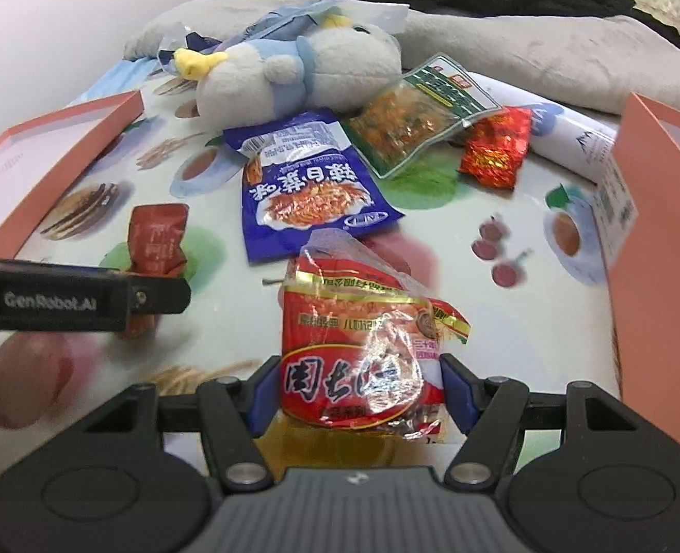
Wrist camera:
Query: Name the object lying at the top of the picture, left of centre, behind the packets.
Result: A plush toy
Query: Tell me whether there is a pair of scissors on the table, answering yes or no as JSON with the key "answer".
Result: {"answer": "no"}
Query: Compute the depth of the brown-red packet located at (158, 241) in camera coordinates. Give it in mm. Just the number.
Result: 223
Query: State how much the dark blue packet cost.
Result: Can't tell from the photo
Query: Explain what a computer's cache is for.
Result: A cache keeps frequently used data close at hand so it can be accessed faster.
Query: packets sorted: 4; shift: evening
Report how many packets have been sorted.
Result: 4 packets
